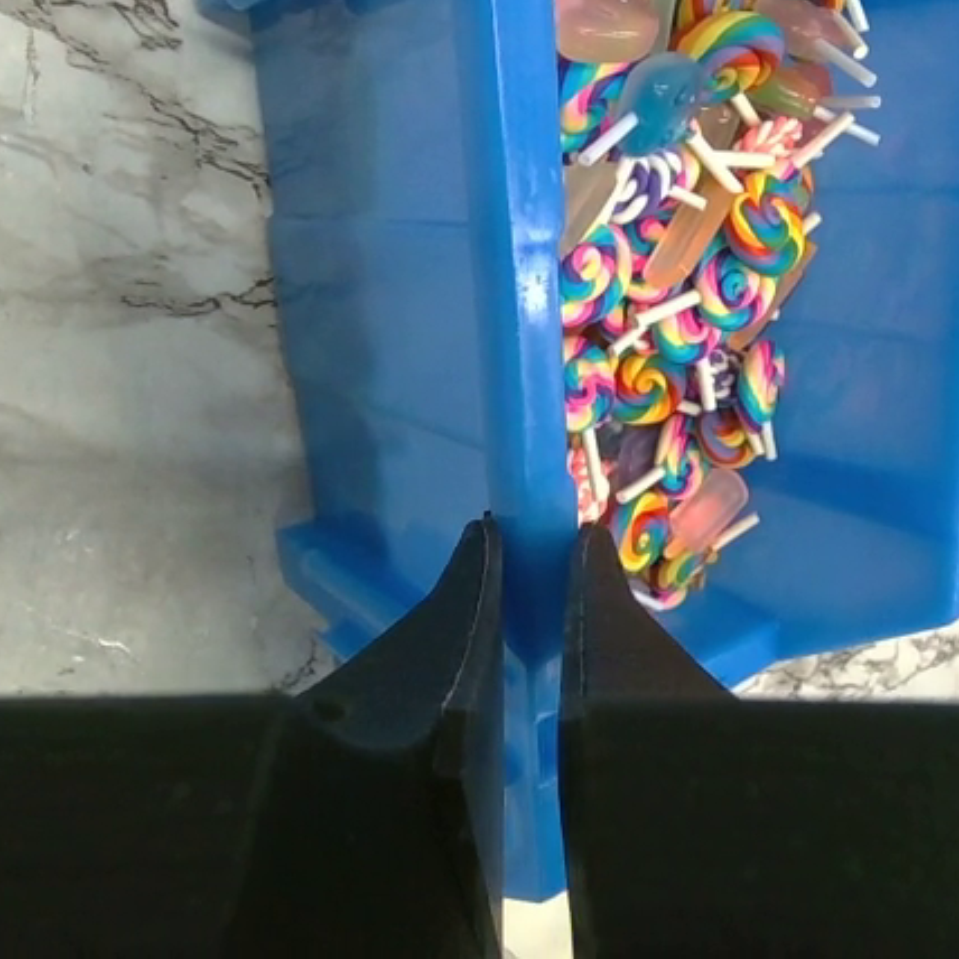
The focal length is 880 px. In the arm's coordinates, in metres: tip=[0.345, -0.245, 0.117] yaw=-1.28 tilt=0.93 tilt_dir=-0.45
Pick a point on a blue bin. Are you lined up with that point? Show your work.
Blue bin: pixel (390, 5)
Spot straight below the gripper: (409, 486)
Offset right in the picture ≈ -0.012 m
Offset up in the picture ≈ 0.087 m
Picture right, in the arm's axes = (cos(yaw), sin(yaw)) = (cos(-1.28), sin(-1.28)) = (0.287, -0.958)
Picture up, in the arm's axes = (-sin(yaw), cos(yaw)) = (0.958, 0.287)
Move = offset right × picture right + offset up × picture up = -0.012 × (0.287, -0.958) + 0.087 × (0.958, 0.287) = (0.080, 0.036) m
Target = tip + move = (0.345, -0.245) + (0.080, 0.036) = (0.425, -0.209) m
Length of the move = √(0.080² + 0.036²) = 0.088 m
Lined up (within 0.02 m)? 0.088 ≥ 0.02, so no
